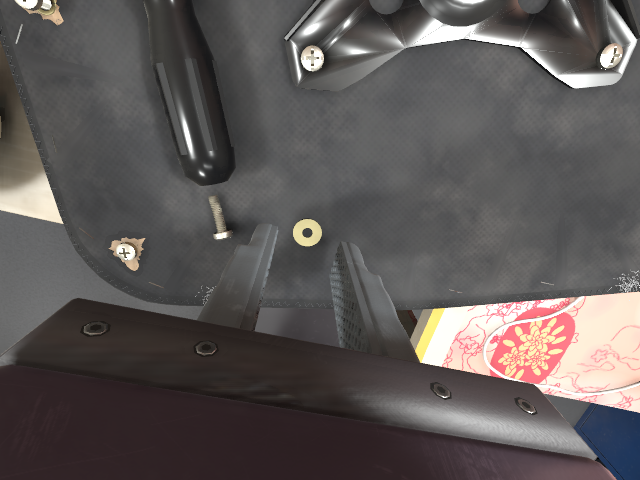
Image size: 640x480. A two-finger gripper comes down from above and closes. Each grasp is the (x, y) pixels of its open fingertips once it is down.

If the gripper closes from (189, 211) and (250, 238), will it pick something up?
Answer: Yes

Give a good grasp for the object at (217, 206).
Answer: [[178, 208], [262, 241]]

